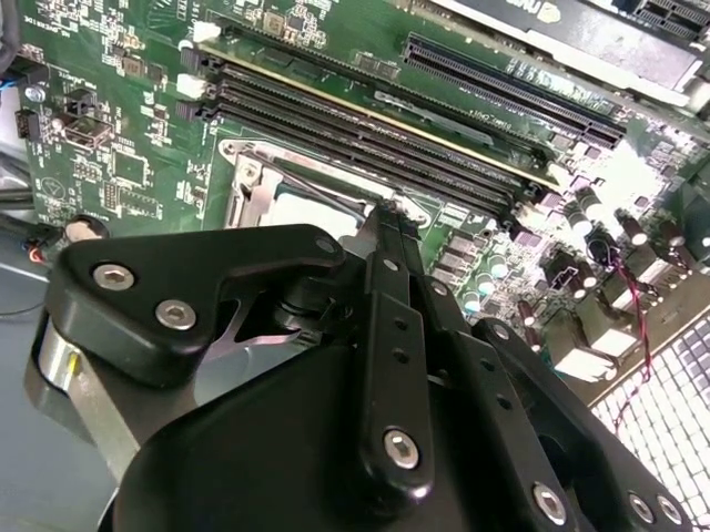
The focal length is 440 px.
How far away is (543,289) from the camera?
22.6 cm

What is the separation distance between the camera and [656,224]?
0.196m

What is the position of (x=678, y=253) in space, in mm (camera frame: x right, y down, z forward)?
(146, -5, 195)

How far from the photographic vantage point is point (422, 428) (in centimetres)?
6.7

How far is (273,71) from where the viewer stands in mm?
145

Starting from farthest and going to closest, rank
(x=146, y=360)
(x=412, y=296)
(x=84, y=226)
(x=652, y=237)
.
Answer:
(x=84, y=226) > (x=652, y=237) > (x=412, y=296) > (x=146, y=360)

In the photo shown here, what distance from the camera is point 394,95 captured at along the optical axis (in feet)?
0.551

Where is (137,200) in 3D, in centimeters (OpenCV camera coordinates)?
(-11.0, -3.2, 22.2)

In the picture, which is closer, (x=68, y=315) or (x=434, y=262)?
(x=68, y=315)

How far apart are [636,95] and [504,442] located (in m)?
0.088

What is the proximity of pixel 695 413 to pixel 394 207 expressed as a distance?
0.210 metres

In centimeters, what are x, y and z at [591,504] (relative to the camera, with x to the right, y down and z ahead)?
(4.4, 4.4, 7.9)

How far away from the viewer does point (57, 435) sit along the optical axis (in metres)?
0.200

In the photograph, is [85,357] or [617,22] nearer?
[85,357]

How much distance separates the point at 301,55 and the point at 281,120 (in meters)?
0.030

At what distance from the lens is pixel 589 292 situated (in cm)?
22.3

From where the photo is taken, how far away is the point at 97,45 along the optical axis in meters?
0.178

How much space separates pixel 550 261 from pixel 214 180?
16.7cm

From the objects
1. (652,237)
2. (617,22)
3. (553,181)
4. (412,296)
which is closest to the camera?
(617,22)

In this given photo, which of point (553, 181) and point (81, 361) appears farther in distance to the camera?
point (553, 181)

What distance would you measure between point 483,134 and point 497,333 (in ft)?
0.280

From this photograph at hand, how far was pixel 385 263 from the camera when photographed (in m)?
0.124

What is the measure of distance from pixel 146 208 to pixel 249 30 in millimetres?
108
